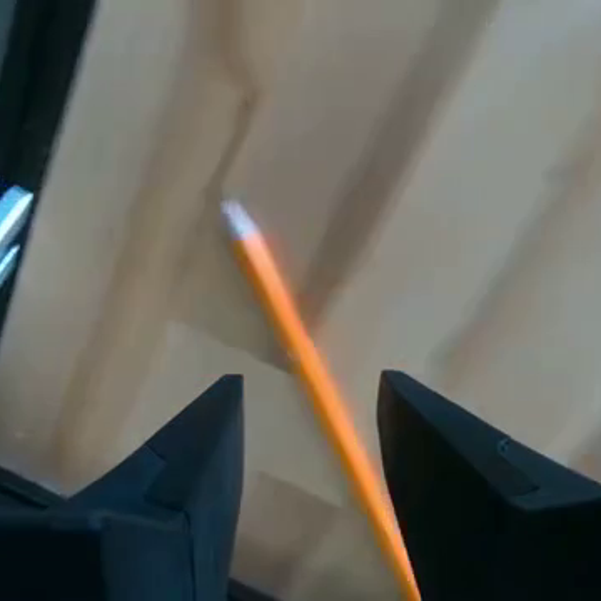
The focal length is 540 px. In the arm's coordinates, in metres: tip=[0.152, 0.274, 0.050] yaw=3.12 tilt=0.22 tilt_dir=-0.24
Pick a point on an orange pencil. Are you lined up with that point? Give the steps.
Orange pencil: pixel (256, 257)
Where the gripper would land: (330, 323)
Gap right in the picture ≈ -0.020 m
Gap up in the picture ≈ 0.019 m
Picture right, in the arm's axes = (cos(yaw), sin(yaw)) = (cos(3.12), sin(3.12)) = (-1.000, 0.022)
Picture up, in the arm's axes = (-sin(yaw), cos(yaw)) = (-0.022, -1.000)
Move = gap right * picture right + gap up * picture up = -0.020 * (-1.000, 0.022) + 0.019 * (-0.022, -1.000) = (0.020, -0.019) m
Goal = tip + move = (0.152, 0.274) + (0.020, -0.019) = (0.172, 0.255) m
Length of the move = sqrt(0.020^2 + (-0.019)^2) = 0.028 m
Lined up (within 0.02 m)? 0.028 >= 0.02, so no
